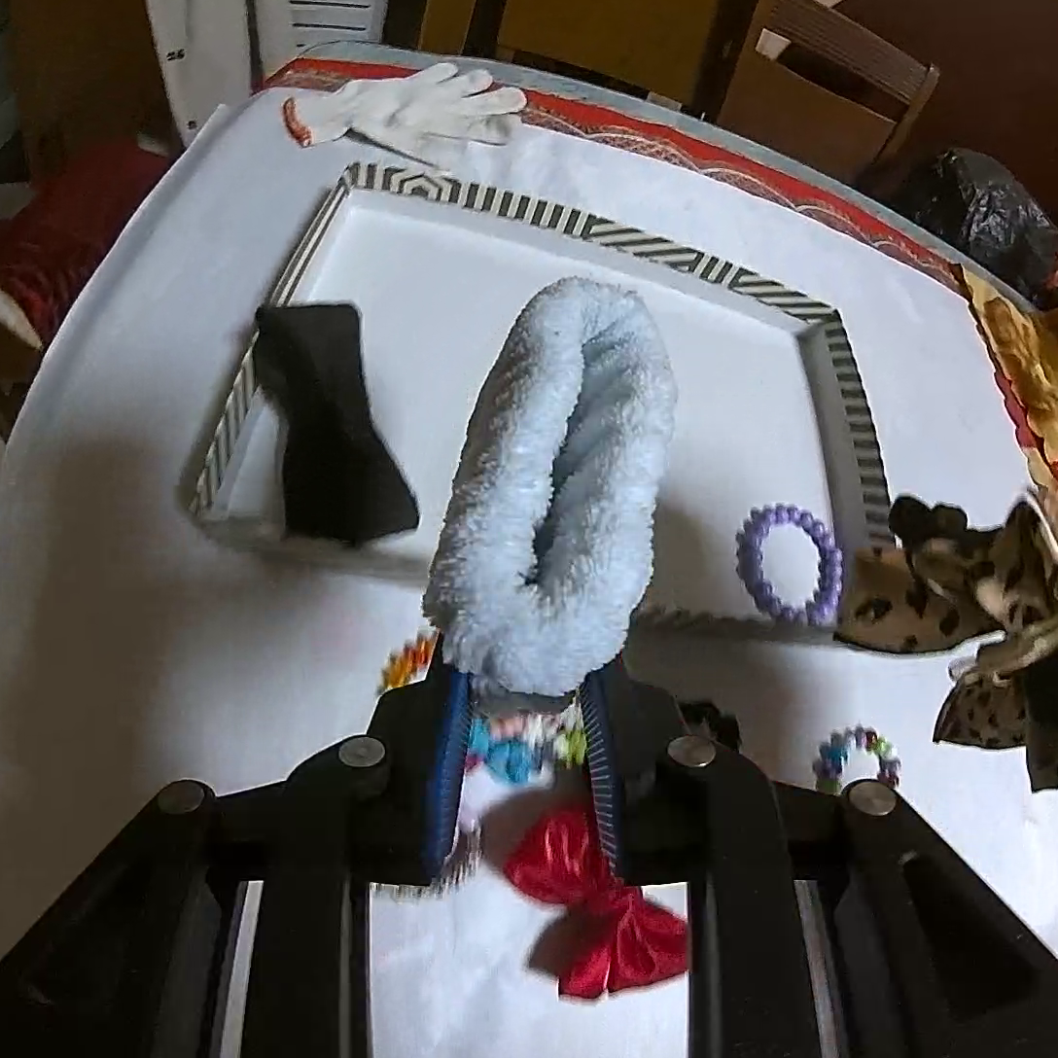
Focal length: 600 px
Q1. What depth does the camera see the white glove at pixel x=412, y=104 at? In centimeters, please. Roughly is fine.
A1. 38 cm

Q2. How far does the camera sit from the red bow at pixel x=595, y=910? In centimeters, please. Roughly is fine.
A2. 18 cm

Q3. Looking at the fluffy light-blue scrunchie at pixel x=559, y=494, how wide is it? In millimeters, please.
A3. 34 mm

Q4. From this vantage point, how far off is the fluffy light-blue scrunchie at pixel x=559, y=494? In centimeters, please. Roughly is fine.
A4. 10 cm

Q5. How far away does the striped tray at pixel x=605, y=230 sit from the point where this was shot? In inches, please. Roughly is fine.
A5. 13 in

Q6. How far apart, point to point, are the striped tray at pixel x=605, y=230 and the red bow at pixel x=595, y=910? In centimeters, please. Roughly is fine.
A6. 35 cm

